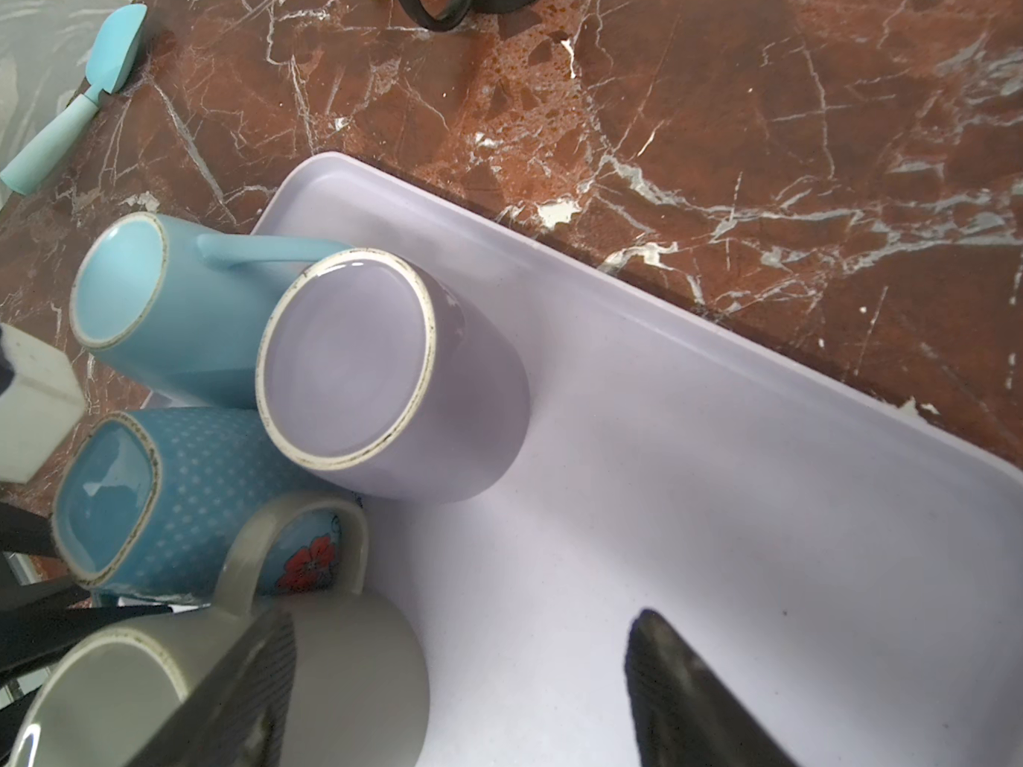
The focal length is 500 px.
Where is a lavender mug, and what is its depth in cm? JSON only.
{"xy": [394, 388], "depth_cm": 16.0}
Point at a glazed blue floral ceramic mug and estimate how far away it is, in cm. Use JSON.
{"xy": [170, 475], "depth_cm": 17.0}
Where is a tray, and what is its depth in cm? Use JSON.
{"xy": [866, 568], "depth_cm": 16.7}
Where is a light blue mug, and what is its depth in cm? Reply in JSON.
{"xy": [176, 295], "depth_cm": 19.8}
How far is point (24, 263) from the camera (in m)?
0.459
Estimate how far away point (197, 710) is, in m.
0.069
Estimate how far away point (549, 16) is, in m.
0.296
